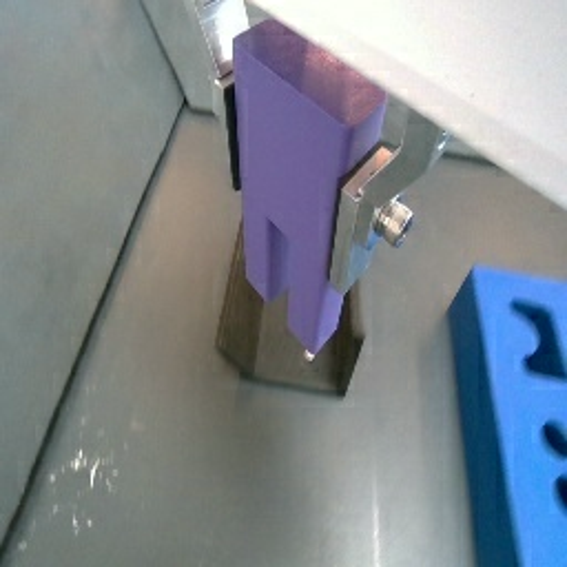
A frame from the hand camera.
distance camera the point at <437, 486>
Give it in centimetres. A rough figure will do.
=> 26 cm
which one is more distant the held block @ <300, 169> or the point at <129, 69>
=> the point at <129, 69>
Compared to the point at <63, 472>, how much farther from the lens is the point at <122, 220> (centimetres)? A rough figure will do.
=> 10 cm
For this image, determine the depth of the point at <357, 125>. Give it in centimetres. A rough figure will do.
=> 10 cm
i need the depth for the point at <508, 215>
Give it in centimetres. A rough figure will do.
=> 39 cm
Kindly provide the distance between the point at <204, 408> and the held block @ <300, 169>. Give it in centimetres. A rough figure will do.
=> 20 cm
